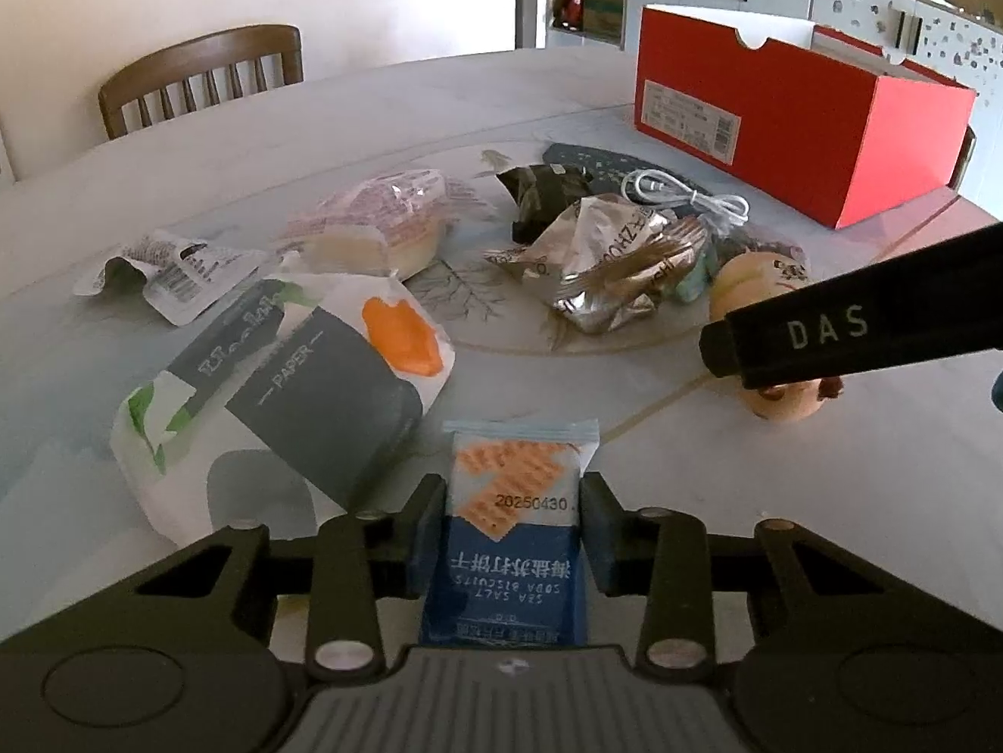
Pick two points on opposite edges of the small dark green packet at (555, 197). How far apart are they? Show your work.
Physical size ≈ 3.7 cm
Edge pixels: (517, 206), (591, 189)
Size in pixels = √((591 − 517)² + (206 − 189)²) = 76 px
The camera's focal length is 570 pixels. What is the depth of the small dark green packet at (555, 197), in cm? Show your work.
Depth = focal length × physical size ÷ size in pixels = 570 × 3.7 ÷ 76 = 27.8 cm
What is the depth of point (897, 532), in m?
0.151
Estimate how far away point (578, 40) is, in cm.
252.8
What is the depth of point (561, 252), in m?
0.227
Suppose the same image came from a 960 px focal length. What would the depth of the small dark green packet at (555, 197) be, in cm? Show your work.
Depth = focal length × physical size ÷ size in pixels = 960 × 3.7 ÷ 76 = 46.7 cm
